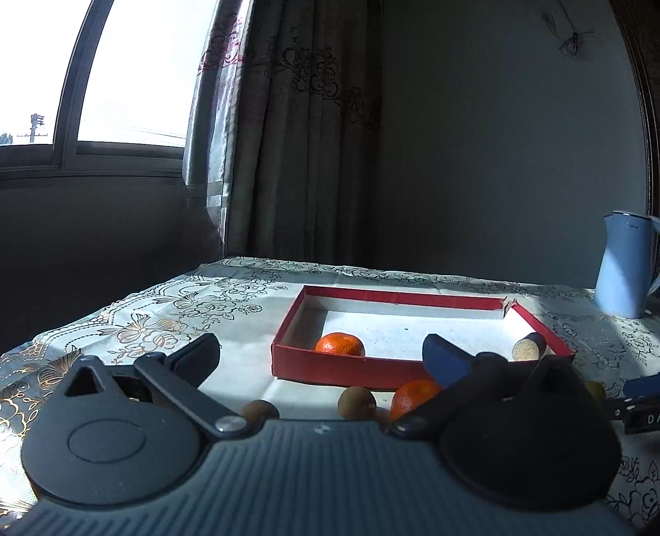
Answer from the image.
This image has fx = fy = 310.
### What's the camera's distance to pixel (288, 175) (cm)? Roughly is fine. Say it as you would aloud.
ninety-one centimetres

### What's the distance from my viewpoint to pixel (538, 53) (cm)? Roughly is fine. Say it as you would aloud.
ninety-seven centimetres

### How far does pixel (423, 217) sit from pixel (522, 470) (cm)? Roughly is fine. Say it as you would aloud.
one hundred forty-two centimetres

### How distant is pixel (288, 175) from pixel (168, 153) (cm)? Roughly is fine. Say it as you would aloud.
thirty-eight centimetres

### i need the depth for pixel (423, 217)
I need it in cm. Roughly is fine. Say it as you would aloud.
one hundred thirty-seven centimetres

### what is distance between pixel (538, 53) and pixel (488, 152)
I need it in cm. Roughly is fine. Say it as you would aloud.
sixty-seven centimetres

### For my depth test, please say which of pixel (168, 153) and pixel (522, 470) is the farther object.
pixel (168, 153)

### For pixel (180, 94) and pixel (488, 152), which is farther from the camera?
pixel (488, 152)

